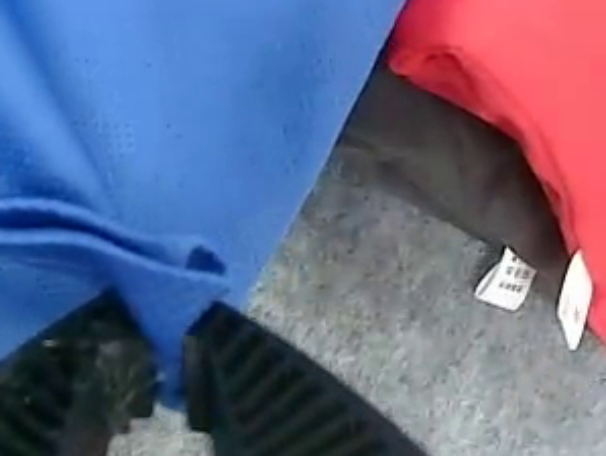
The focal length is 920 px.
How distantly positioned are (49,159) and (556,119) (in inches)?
3.22

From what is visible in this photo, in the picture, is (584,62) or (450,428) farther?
(450,428)

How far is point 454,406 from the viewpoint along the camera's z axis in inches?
9.73

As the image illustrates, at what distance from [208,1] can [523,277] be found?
0.13 metres

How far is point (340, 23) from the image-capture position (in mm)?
147

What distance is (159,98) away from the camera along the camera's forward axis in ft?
0.49

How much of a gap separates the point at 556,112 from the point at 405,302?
0.08m

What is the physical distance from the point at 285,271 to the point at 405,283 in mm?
36

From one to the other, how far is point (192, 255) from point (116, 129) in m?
0.02

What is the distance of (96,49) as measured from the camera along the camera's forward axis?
0.14m

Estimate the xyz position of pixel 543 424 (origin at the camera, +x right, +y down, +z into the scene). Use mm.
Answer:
(68, 55, 272)

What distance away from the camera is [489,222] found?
0.20 meters

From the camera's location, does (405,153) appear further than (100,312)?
Yes

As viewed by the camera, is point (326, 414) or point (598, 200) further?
point (598, 200)

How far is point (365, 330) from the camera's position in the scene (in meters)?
0.22

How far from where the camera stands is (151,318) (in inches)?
5.22

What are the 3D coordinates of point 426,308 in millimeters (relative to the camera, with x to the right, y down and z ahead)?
(30, 20, 231)

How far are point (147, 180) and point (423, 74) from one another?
4.8 centimetres

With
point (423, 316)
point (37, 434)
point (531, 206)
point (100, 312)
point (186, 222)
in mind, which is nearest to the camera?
point (37, 434)

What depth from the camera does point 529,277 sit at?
9.60 inches

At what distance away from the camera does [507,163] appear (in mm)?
189

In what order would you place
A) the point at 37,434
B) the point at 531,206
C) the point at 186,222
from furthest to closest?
1. the point at 531,206
2. the point at 186,222
3. the point at 37,434

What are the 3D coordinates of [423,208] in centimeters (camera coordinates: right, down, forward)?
(2.8, -0.5, 21.5)
